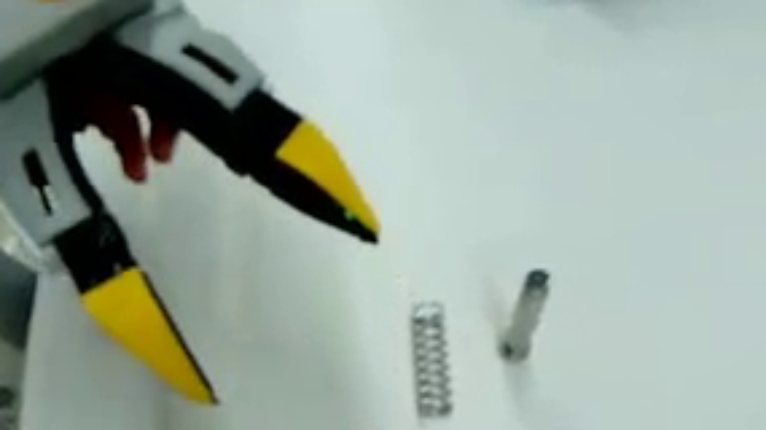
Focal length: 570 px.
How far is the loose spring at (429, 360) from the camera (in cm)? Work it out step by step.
True span ≈ 5.4 cm
Endpoints: (424, 301), (435, 416)
Span in the image = √((435 − 424)² + (416 − 301)²) = 116 px
Distance = focal length × true span / span in the image = 570 × 5.4 / 116 = 26.5 cm
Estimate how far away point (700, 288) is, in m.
0.29
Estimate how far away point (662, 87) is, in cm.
40.6
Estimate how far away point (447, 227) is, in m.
0.31
